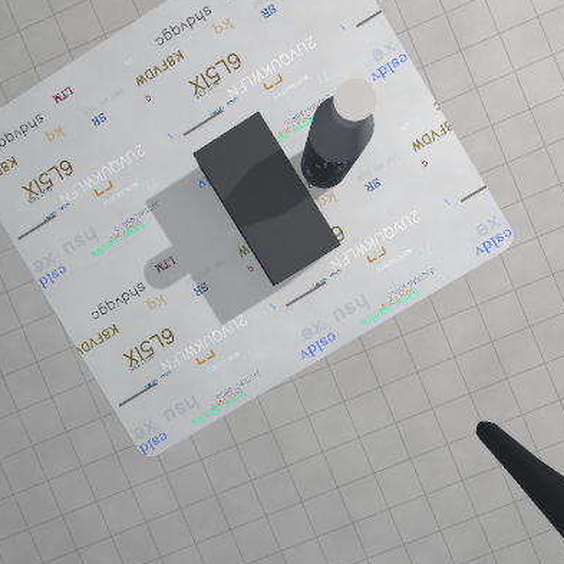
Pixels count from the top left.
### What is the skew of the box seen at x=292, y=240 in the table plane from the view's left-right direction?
around 58 degrees

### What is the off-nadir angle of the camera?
around 3 degrees

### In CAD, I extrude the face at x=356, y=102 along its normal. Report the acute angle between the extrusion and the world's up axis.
around 0 degrees

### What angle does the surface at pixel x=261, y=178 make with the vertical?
around 90 degrees

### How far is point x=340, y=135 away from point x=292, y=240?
around 11cm

